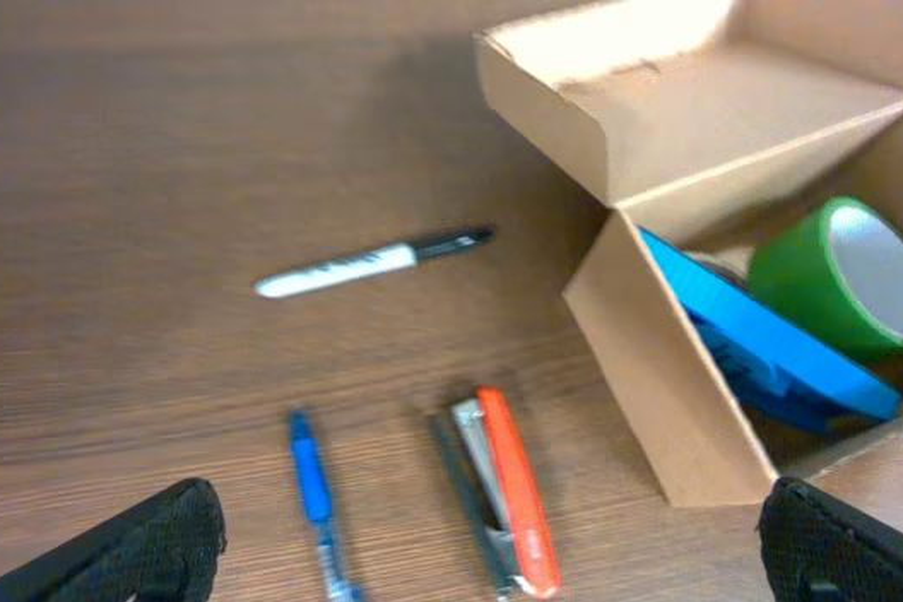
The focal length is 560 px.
[request] how far is the marker seen at <395, 257> off the gripper centerline, left or right in mm? Number only. Count right as positive.
[reply] -59
[request] What's the spacing between the jaw tips and the green tape roll seen at <835, 274> in mm? Number only.
[reply] 253
[request] Left or right: where is the blue pen seen at <318, 496> relative to the jaws?
[reply] left
[request] What's the sideways correction so the jaws line up with the stapler seen at <474, 430> in mm? Number only. Use signs: + is right.
[reply] -11
[request] If we only count the gripper's forward direction, how far is the stapler seen at <474, 430> from the fingertips in mm? Number only.
[reply] 160
[request] Give me the depth of the marker seen at <395, 257>. Give it in mm. Number only.
[reply] 322
